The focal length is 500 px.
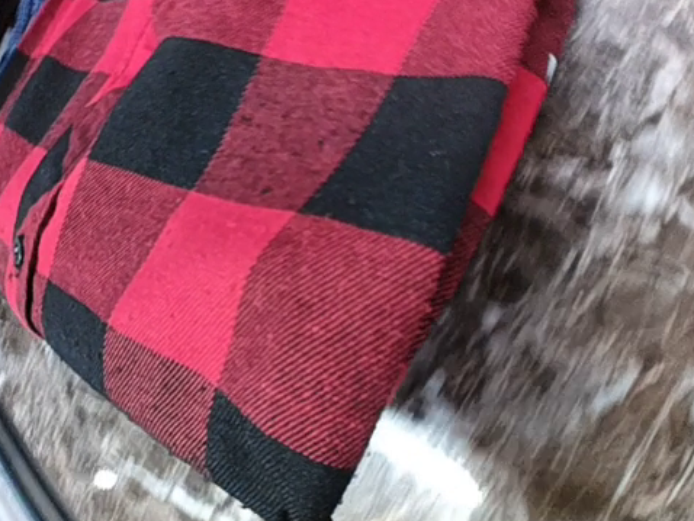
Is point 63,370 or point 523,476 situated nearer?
point 523,476

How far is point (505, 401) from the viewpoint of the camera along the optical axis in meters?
0.123

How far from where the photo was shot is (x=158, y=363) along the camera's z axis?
10.6cm

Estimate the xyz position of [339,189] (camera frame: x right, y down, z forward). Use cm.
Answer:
(-0.2, -1.5, 10.2)

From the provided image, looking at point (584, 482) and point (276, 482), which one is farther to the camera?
point (584, 482)

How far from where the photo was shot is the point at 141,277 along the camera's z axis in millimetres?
114

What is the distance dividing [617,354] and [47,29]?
0.921 ft

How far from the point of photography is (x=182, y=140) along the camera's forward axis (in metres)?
0.123

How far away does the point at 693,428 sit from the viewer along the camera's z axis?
0.097 metres

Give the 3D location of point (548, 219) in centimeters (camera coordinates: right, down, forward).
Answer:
(5.2, -1.1, 12.1)

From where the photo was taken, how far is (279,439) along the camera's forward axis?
87 millimetres

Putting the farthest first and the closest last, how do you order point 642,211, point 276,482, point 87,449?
point 87,449
point 642,211
point 276,482

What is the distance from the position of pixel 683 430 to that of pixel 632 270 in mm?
42

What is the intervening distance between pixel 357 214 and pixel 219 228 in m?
0.033

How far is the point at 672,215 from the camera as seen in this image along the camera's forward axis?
105 mm

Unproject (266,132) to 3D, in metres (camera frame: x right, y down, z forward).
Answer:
(-0.019, -0.031, 0.115)

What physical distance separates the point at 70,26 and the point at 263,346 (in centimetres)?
20.4

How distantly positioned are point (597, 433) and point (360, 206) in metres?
0.081

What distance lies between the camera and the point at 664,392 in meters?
0.102

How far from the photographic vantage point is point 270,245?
10.1 centimetres

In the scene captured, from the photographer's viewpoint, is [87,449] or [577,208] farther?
[87,449]

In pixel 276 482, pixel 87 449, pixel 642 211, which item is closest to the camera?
pixel 276 482

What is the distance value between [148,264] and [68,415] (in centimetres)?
17.6
